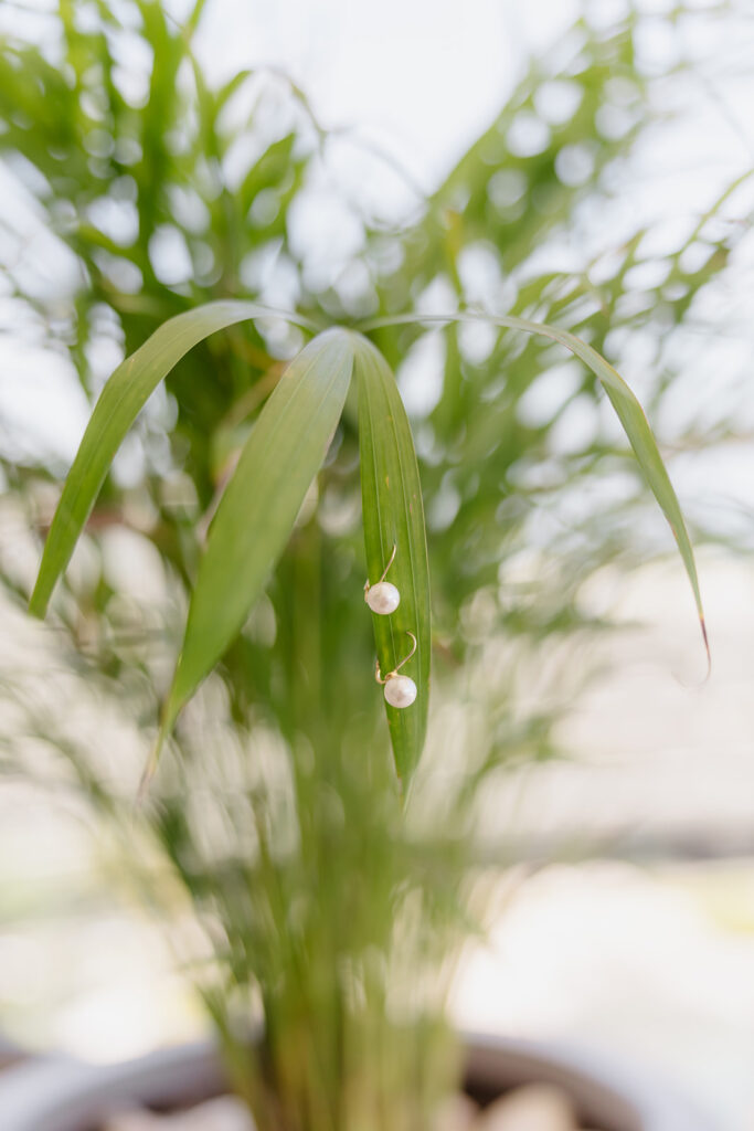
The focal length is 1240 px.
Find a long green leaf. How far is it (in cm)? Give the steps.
Pixel: (397, 531)
Opposite edges: (364, 338), (409, 783)
Apparent span = sqrt((409 - 364)^2 + (783 - 338)^2) = 447 px
Actual span ≈ 10.4 cm
Distance from the camera = focal length * actual span / apparent span = 1240 * 10.4 / 447 = 28.9 cm
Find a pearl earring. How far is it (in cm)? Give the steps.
Pixel: (397, 682)
Opposite edges: (394, 706), (407, 632)
Apparent span = sqrt((407 - 394)^2 + (706 - 632)^2) = 75 px
Actual span ≈ 1.7 cm
Distance from the camera = focal length * actual span / apparent span = 1240 * 1.7 / 75 = 28.1 cm
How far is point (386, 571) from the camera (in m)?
0.284
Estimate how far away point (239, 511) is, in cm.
26.8
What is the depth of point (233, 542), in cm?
26.6
